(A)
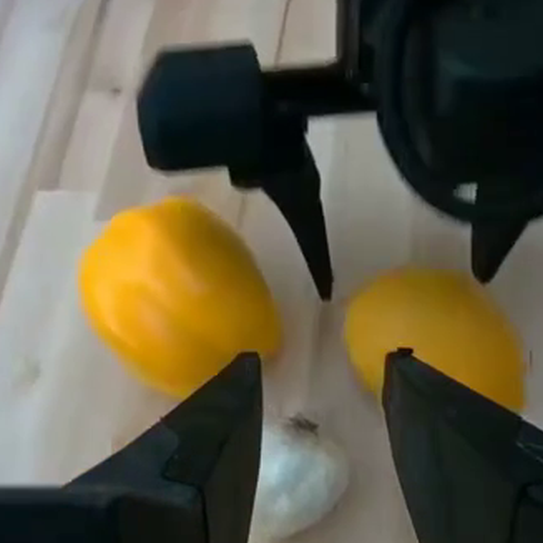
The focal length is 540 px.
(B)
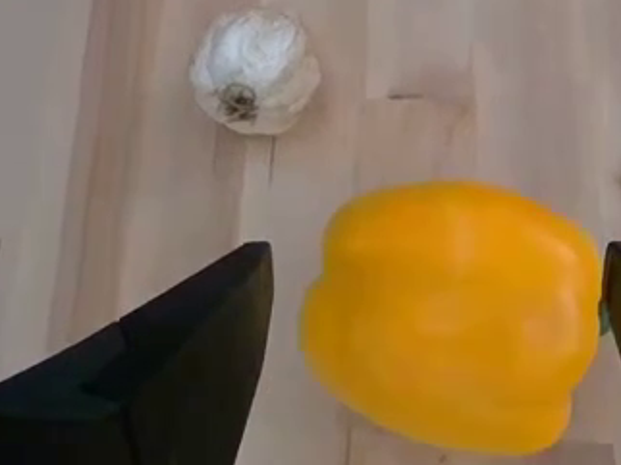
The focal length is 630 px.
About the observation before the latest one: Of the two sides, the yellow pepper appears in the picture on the left.
